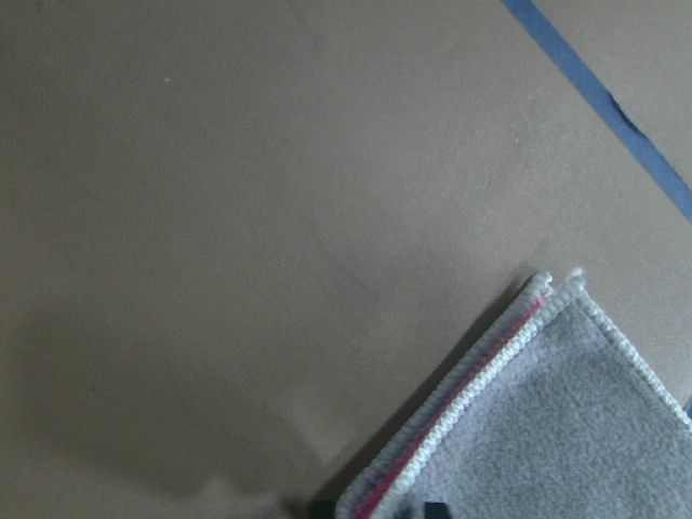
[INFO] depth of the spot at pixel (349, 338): 6.5 inches.
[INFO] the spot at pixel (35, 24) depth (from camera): 5.5 inches.
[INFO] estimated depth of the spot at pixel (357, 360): 6.5 inches.
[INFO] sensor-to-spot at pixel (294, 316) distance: 6.3 inches.
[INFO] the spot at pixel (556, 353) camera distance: 6.9 inches.
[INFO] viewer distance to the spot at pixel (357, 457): 6.5 inches.
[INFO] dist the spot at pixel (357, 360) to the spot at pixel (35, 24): 5.4 inches.
